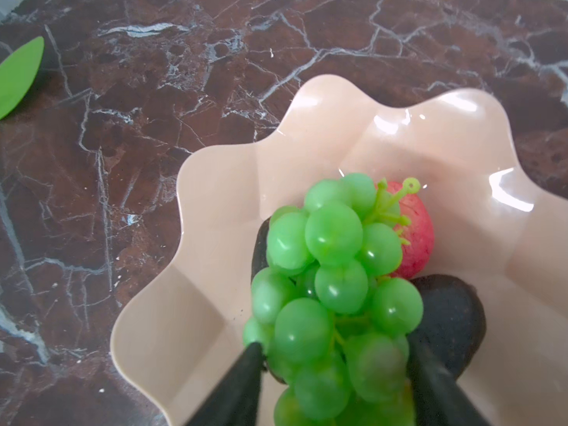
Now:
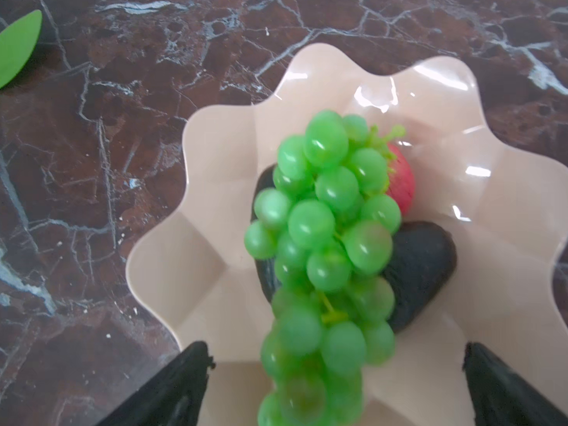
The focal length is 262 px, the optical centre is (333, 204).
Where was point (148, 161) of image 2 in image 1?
[146, 195]
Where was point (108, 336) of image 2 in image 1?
[101, 391]
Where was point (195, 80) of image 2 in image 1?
[197, 107]
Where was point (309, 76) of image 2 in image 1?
[315, 110]
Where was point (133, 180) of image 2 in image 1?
[131, 216]
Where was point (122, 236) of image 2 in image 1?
[118, 278]
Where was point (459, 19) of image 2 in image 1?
[479, 35]
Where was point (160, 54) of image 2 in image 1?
[161, 80]
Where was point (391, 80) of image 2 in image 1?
[407, 113]
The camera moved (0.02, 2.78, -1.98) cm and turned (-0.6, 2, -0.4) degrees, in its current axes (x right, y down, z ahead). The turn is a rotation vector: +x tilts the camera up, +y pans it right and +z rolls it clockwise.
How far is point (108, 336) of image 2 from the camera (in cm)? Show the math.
Match in image 1: (101, 391)
Lens distortion: small, but non-square pixels can throw off triangulation
Depth by eye ~ 20.8 cm
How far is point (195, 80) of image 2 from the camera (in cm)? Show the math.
Match in image 1: (197, 107)
Lens distortion: small, but non-square pixels can throw off triangulation
Depth by eye ~ 27.9 cm
